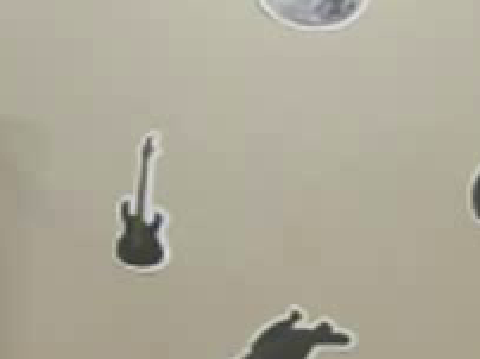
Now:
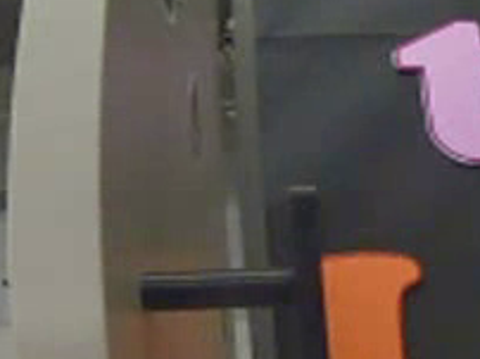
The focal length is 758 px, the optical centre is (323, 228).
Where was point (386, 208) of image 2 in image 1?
out of view
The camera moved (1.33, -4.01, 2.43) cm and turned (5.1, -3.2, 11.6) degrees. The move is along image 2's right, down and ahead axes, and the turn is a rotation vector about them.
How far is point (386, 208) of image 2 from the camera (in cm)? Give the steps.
In image 1: out of view, so can't triangulate
Estimated depth ≈ 31.8 cm
